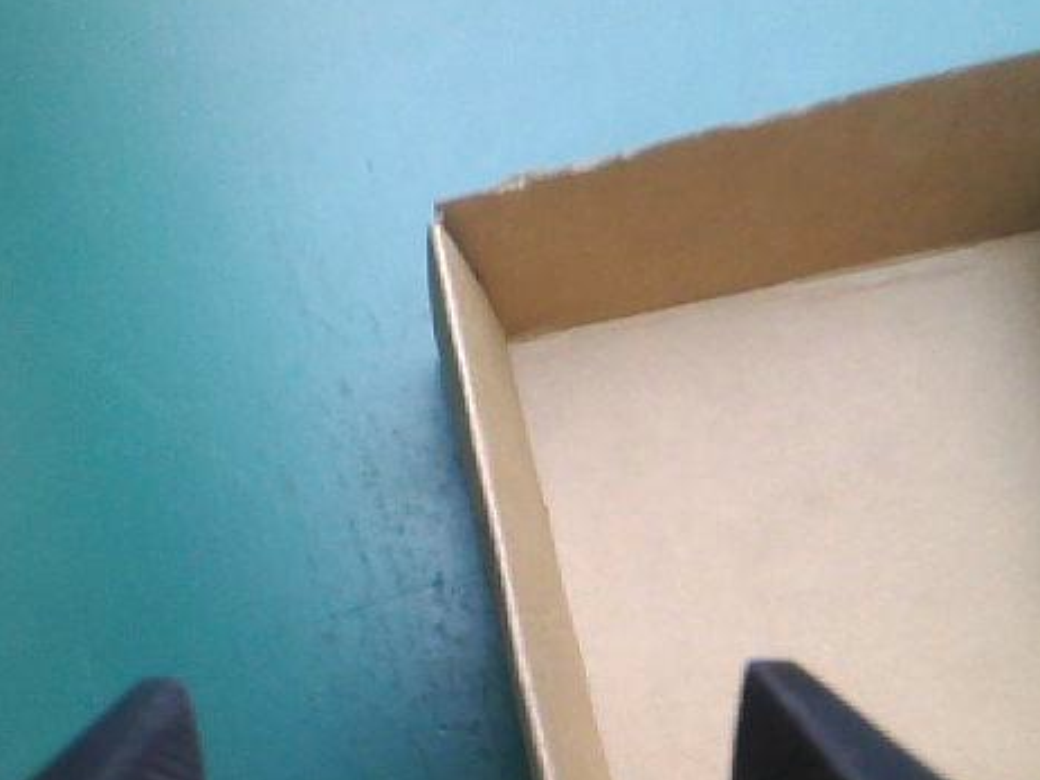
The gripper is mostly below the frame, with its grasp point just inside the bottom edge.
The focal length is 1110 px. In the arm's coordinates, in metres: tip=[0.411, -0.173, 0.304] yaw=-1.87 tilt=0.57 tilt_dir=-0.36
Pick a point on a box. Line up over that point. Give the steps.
Box: pixel (807, 381)
Spot straight below the gripper: (438, 714)
Error right in the picture ≈ 0.122 m
Error up in the picture ≈ 0.101 m
Picture right, in the arm's axes = (cos(yaw), sin(yaw)) = (cos(-1.87), sin(-1.87)) = (-0.295, -0.956)
Picture up, in the arm's axes = (-sin(yaw), cos(yaw)) = (0.956, -0.295)
Move = error right × picture right + error up × picture up = 0.122 × (-0.295, -0.956) + 0.101 × (0.956, -0.295) = (0.061, -0.146) m
Target = tip + move = (0.411, -0.173) + (0.061, -0.146) = (0.472, -0.319) m
Distance to move = √(0.061² + (-0.146)²) = 0.158 m
Lined up to begin with (within 0.02 m)? 0.158 ≥ 0.02, so no
